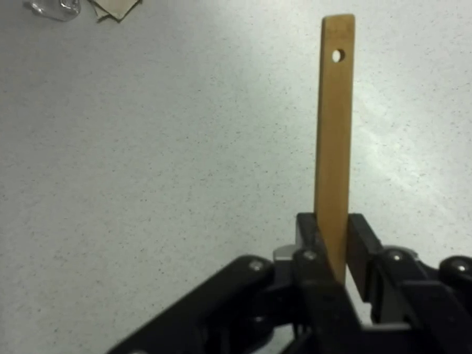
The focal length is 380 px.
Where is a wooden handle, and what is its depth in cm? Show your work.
Pixel: (336, 66)
Opposite edges: (317, 147), (350, 148)
Span in pixels = √((350 − 317)² + (148 − 147)²) = 33 px
True span ≈ 1.3 cm
Distance from the camera = focal length × true span / span in pixels = 380 × 1.3 / 33 = 15.0 cm
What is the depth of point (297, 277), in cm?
11.4
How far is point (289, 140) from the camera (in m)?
0.366
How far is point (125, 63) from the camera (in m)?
0.461
